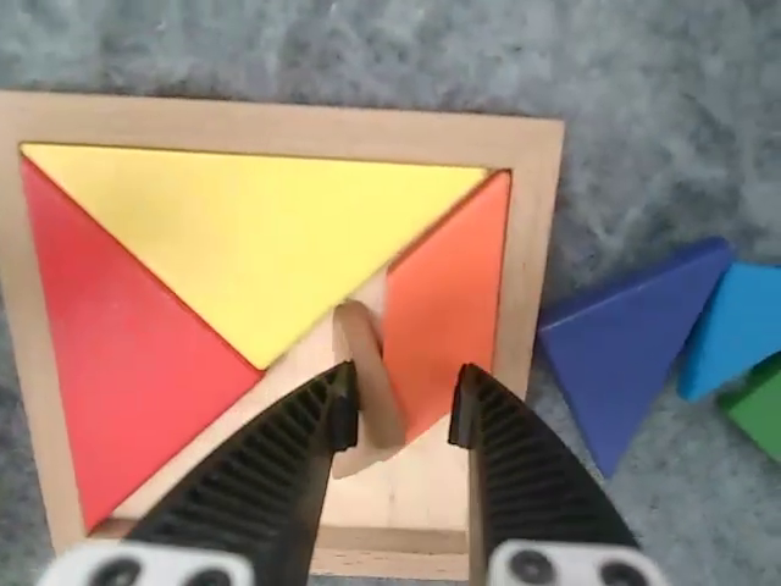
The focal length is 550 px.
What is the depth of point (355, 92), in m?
0.12
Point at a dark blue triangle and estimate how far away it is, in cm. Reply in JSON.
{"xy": [616, 353], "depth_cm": 13.2}
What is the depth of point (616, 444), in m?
0.14
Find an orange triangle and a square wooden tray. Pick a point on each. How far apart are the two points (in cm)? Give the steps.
Orange triangle: pixel (463, 293), depth ≈ 12.8 cm
Square wooden tray: pixel (280, 115), depth ≈ 11.6 cm
Offset across the image ≈ 5.5 cm
Depth offset = 12.8 - 11.6 = 1.2 cm
Total distance = √(offset across the image² + depth offset²) = √(5.5² + 1.2²) = 5.6 cm
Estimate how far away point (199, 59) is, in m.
0.12
